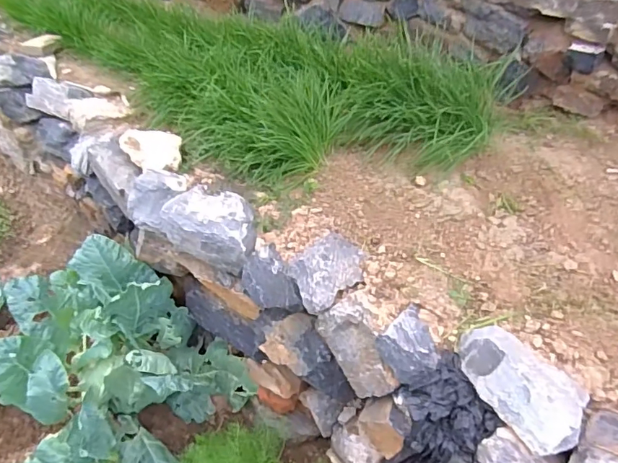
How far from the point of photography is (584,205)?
3.883ft

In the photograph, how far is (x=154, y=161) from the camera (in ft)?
4.256

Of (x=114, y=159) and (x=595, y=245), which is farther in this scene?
(x=114, y=159)

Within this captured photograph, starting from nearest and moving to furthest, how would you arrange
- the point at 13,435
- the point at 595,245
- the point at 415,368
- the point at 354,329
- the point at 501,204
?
the point at 415,368, the point at 354,329, the point at 595,245, the point at 501,204, the point at 13,435

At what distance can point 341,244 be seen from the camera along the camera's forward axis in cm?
105.1

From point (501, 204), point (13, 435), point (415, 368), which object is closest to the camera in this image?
point (415, 368)

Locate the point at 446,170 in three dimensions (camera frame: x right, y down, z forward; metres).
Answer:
(0.362, -0.161, 1.283)

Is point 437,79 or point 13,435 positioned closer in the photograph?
point 437,79

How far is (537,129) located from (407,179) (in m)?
0.421

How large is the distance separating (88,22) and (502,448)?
6.698 ft

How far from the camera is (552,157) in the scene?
1.324 metres

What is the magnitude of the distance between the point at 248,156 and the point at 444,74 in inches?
21.89

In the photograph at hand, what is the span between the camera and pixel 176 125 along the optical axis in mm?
1461

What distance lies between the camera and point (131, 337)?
1.295m

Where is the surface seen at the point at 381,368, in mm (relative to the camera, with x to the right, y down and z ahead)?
(141, 268, 944)

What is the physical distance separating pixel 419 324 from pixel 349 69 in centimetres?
79.4

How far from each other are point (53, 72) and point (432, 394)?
1796 mm

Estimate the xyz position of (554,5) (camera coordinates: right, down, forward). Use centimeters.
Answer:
(64.4, -59.6, 129.3)

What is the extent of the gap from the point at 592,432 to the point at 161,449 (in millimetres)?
1050

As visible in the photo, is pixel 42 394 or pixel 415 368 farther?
pixel 42 394

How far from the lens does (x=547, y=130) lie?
138.7 cm

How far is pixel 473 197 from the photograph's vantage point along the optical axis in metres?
1.239

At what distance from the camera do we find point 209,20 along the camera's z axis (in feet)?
5.957
